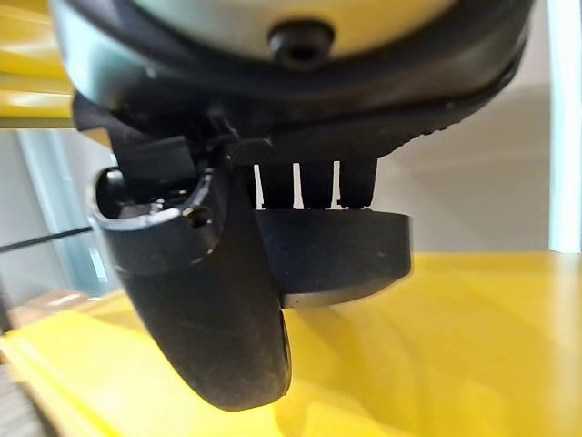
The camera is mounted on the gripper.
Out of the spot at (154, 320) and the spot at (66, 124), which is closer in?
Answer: spot at (154, 320)
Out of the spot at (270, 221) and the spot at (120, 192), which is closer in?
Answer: spot at (120, 192)
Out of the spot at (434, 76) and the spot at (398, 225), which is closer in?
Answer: spot at (434, 76)
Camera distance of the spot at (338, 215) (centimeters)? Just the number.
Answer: 9.7
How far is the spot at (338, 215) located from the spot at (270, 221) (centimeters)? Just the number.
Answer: 2.4
